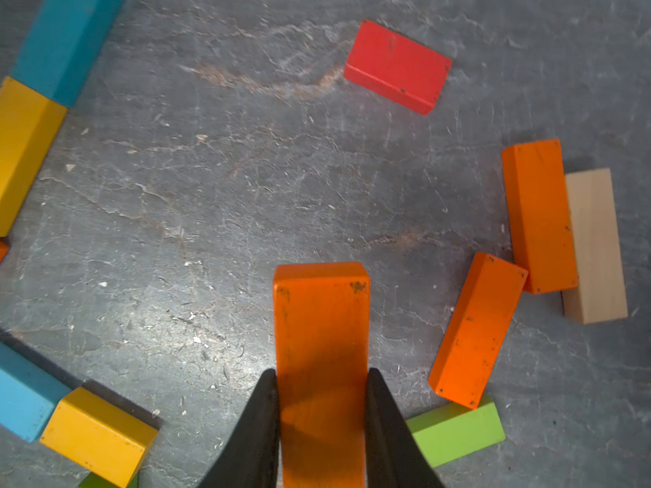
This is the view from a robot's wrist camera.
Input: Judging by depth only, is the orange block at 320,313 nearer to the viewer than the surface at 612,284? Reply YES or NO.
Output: YES
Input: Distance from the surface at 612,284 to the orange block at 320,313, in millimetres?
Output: 212 millimetres
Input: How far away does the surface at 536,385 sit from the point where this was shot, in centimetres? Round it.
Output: 20 centimetres
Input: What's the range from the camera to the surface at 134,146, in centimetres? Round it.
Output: 18 centimetres
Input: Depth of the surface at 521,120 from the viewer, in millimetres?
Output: 187 millimetres
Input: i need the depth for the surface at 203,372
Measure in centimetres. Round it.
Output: 19 centimetres
